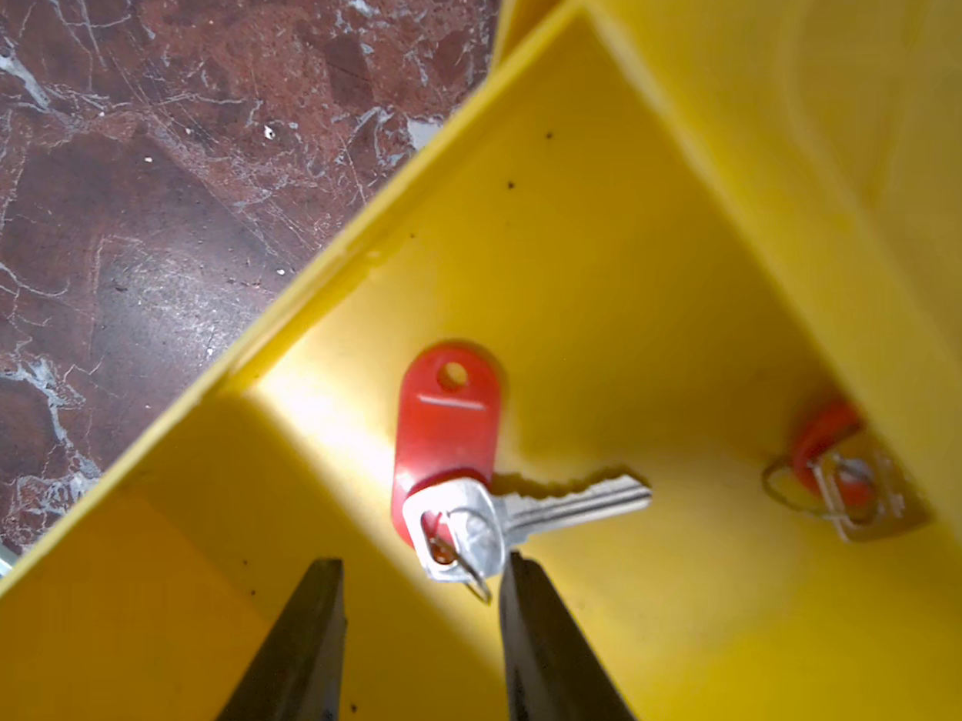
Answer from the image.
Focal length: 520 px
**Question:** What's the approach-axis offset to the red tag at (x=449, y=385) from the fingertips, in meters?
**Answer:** 0.030

